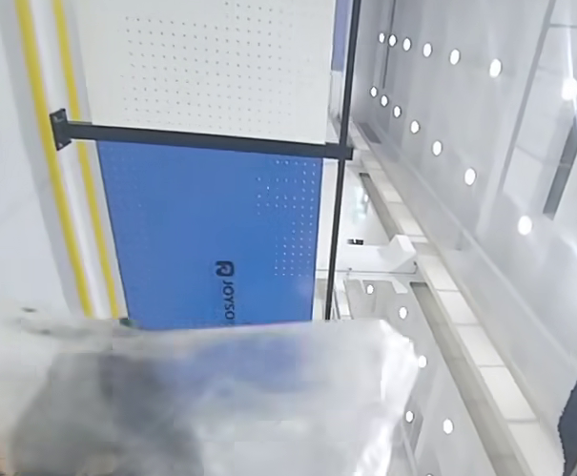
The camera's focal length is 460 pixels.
What's the depth to pixel (37, 240)?
A: 1.91 meters
B: 3.88 meters
C: 0.94 meters
-> A
Does pixel (43, 263) lie farther from the camera than pixel (80, 371)?
A: Yes
B: No
-> A
please estimate depth for pixel (14, 217)
A: 5.61 meters
B: 3.15 meters
C: 1.76 meters
D: 0.99 meters
-> C
